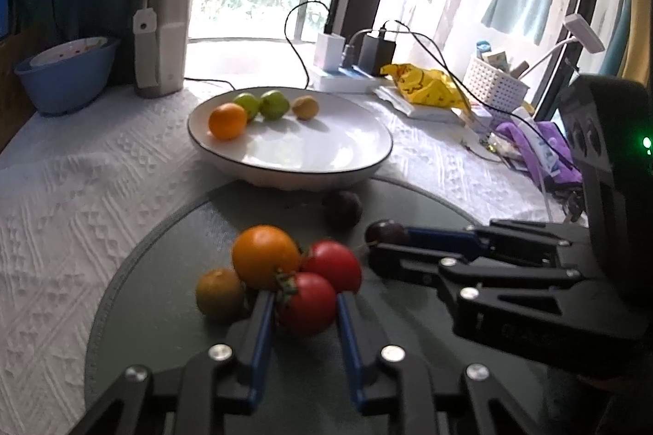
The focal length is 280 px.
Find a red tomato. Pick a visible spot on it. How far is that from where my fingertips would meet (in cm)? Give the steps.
Where the fingertips would meet: at (303, 304), depth ≈ 13.1 cm
Red tomato: at (306, 308), depth ≈ 10.8 cm
Ahead = object depth - fingertip depth = 10.8 - 13.1 = -2.3 cm
Right of the fingertips ≈ 0.1 cm
Down from the fingertips ≈ -0.4 cm
Distance = √(ahead² + right² + down²) = √((-2.3)² + 0.1² + (-0.4)²) = 2.3 cm
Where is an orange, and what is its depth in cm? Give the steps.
Position in the image: (264, 256)
Opposite edges: (238, 277), (289, 236)
Apparent size = √((289 - 238)² + (277 - 236)²) = 65 px
Actual size ≈ 3.1 cm
Distance from the camera = focal length × actual size / apparent size = 280 × 3.1 / 65 = 13.4 cm
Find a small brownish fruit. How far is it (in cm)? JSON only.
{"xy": [219, 292], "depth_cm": 12.0}
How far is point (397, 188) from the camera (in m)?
0.233
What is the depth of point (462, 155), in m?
0.311
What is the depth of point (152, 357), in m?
0.112
